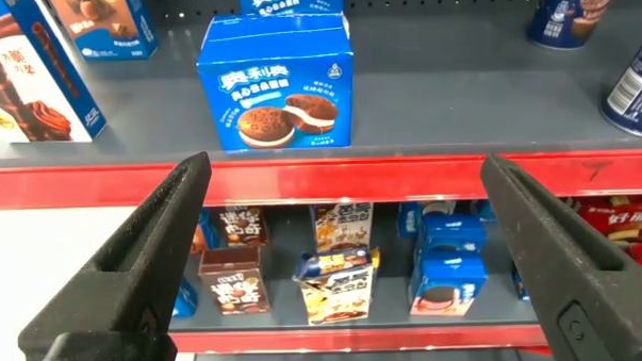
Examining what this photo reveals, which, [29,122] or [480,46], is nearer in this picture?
[29,122]

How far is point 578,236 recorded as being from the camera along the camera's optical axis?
0.087 metres

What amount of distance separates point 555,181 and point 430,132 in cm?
9.8

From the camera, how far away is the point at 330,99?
0.252m

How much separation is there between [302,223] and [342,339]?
0.243 meters

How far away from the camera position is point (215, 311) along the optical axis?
616mm

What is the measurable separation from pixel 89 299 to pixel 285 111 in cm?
20.4

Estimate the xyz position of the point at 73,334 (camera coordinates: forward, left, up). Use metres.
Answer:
(0.062, 0.045, -0.028)

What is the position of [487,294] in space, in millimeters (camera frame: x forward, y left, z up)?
(588, -282, -193)

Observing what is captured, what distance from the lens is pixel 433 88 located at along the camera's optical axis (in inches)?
13.52

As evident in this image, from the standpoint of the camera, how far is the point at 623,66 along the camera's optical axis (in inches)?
14.15

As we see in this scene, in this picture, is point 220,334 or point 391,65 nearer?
point 391,65

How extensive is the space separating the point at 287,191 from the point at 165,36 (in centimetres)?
32.7

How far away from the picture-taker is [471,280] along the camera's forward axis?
19.77 inches

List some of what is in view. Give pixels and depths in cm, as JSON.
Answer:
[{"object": "blue cookie box", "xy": [277, 84], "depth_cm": 24.4}]

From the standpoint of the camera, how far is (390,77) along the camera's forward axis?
361 mm

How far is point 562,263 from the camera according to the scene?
0.083m

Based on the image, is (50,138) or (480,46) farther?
(480,46)
